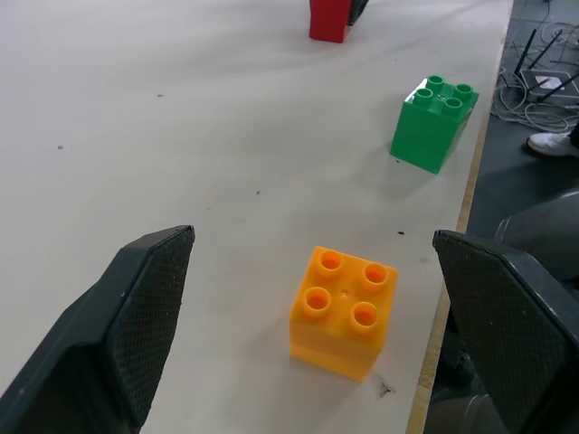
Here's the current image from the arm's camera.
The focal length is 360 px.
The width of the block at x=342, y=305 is 3 centimeters.
